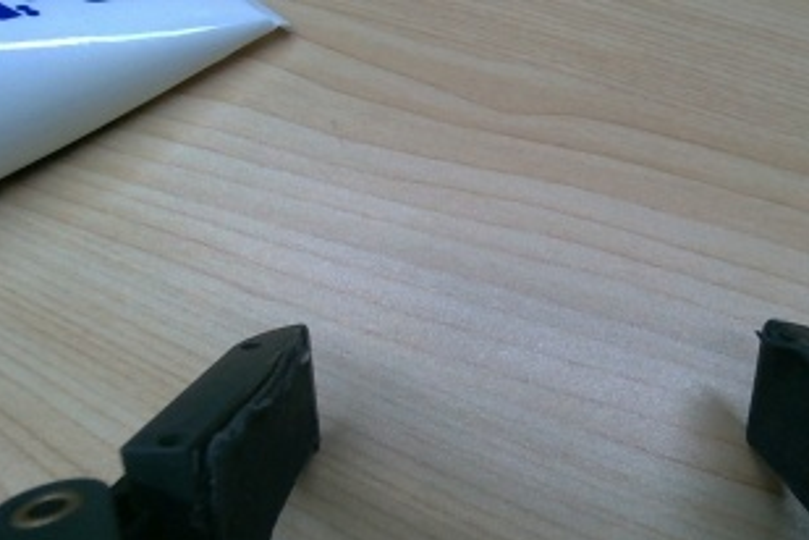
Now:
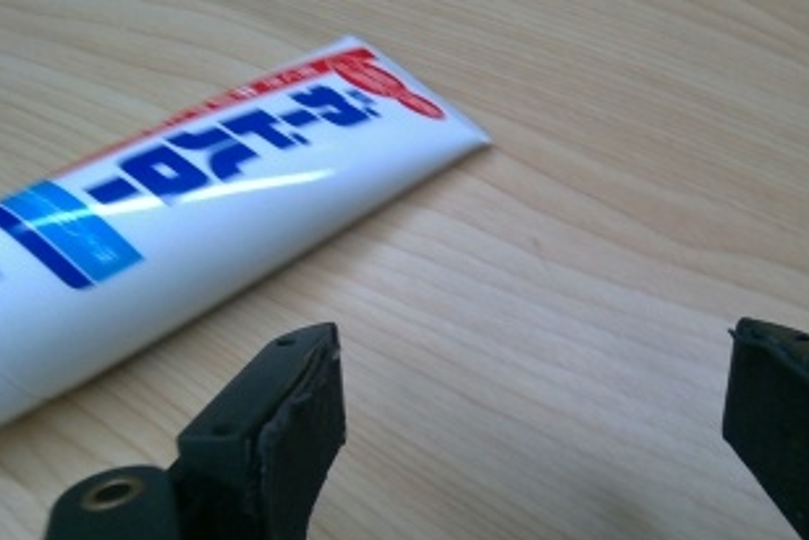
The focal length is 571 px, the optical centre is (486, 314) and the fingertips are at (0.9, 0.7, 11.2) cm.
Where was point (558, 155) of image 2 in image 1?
[366, 37]
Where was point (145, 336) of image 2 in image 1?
out of view
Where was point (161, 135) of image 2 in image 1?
out of view
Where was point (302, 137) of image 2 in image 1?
[32, 9]
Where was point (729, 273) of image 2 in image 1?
[551, 136]
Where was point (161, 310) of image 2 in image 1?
out of view
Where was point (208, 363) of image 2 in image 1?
out of view
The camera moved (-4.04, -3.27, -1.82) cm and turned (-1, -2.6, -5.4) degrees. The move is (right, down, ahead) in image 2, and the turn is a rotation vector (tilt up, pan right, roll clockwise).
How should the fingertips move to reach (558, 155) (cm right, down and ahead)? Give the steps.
Same point in image 1: (366, 37)
Lens distortion: small
Without the rotation = (366, 37) rotated by (1, 2.6, 5.4) degrees = (419, 18)
Disparity in x = 419 − 558 = -139 px
Pixels from centre = 419 − 486 = -67 px
Depth = (focal length × move right − pixels from centre × move ahead) ÷ disparity = (571 × (-4.04) − (-67) × (-1.82)) ÷ (-139) = (-2306.84 − 121.94) ÷ (-139) = -2428.78 ÷ (-139) = 17.5 cm
Right of the camera = (x − centre x) × depth ÷ focal length = (558 − 486) × 17.5 ÷ 571 = 2.2 cm
Down from the camera = (y − centre y) × depth ÷ focal length = (155 − 314) × 17.5 ÷ 571 = -4.9 cm
Offset = (right, down, depth) − fingertips = (2.2, -4.9, 17.5) − (0.9, 0.7, 11.2) = (1.3, -5.6, 6.3) cm
Would closing now pinch that exact spot? no
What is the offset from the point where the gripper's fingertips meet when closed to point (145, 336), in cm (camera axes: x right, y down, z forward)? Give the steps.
Same point in image 1: out of view, so can't triangulate
Depth by eye ≈ 13.2 cm
Right of the camera = (x − centre x) × depth ÷ focal length = (145 − 486) × 13.2 ÷ 571 = -7.9 cm
Down from the camera = (y − centre y) × depth ÷ focal length = (336 − 314) × 13.2 ÷ 571 = 0.5 cm
Offset = (right, down, depth) − fingertips = (-7.9, 0.5, 13.2) − (0.9, 0.7, 11.2) = (-8.8, -0.2, 2.0) cm
Would closing now pinch that exact spot? no
